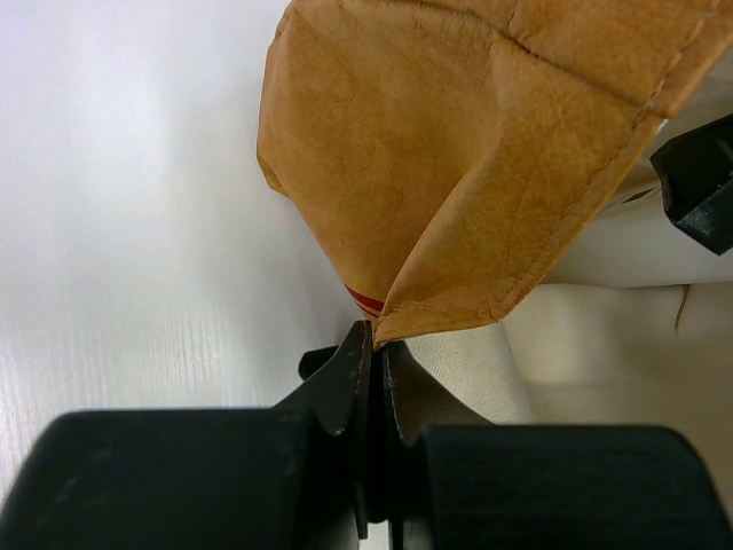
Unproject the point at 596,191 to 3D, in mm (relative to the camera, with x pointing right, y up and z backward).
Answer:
(45, 17, -89)

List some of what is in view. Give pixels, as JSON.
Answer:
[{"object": "tan-orange canvas bag", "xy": [458, 173]}]

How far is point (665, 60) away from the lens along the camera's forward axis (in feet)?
0.252

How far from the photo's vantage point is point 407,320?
0.115 m

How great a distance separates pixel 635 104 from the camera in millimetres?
81

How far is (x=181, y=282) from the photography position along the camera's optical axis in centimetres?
27.8

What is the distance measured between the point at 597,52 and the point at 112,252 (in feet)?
0.900

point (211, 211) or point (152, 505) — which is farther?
point (211, 211)

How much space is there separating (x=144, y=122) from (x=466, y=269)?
10.06 inches

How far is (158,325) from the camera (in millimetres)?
273

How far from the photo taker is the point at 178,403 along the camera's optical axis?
27.3 cm

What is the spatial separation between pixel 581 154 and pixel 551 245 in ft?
0.066

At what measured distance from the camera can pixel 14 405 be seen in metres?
0.250

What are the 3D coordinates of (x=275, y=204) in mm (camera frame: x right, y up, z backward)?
(-64, 47, -297)

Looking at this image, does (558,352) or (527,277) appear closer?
(527,277)

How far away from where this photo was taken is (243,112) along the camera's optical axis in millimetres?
296

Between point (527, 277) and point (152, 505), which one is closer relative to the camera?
point (152, 505)

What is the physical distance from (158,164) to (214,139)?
38 millimetres
